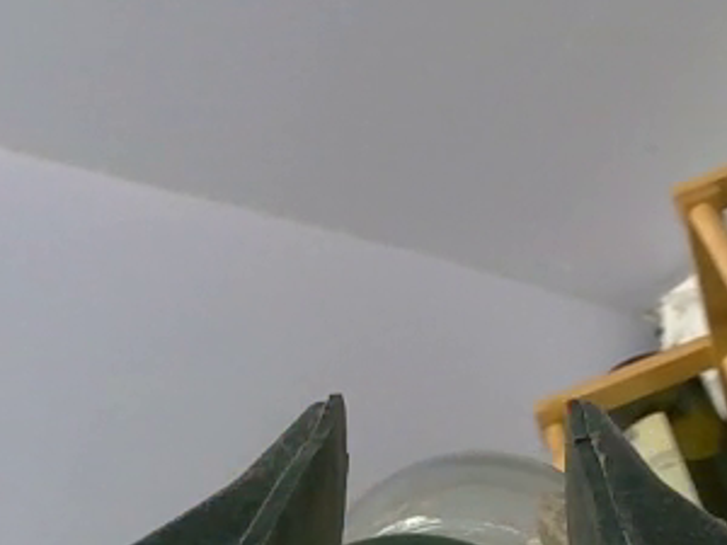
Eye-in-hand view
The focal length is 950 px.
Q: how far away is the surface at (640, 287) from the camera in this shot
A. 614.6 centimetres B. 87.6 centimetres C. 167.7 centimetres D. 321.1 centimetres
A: B.
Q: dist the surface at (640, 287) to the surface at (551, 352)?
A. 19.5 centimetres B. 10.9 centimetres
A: B.
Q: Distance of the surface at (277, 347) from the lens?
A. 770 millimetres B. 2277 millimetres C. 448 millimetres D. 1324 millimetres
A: A.
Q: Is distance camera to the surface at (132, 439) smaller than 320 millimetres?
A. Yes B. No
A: B.
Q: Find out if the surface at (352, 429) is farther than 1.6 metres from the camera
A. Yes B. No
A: B.
